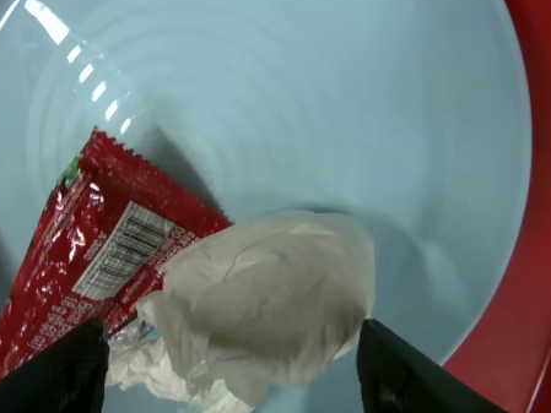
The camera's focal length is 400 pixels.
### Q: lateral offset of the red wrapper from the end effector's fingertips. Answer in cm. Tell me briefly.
Approximately 3.2 centimeters to the left.

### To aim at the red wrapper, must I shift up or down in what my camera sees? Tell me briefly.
Move the hand up.

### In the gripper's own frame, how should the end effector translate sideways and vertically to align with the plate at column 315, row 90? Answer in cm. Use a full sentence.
The gripper should go 2.4 centimeters to the right and 5.0 centimeters up.

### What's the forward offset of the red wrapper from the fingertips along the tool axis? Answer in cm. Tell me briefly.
3.0 centimeters along the approach axis.

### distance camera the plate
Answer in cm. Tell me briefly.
Roughly 11.6 centimeters from the viewpoint.

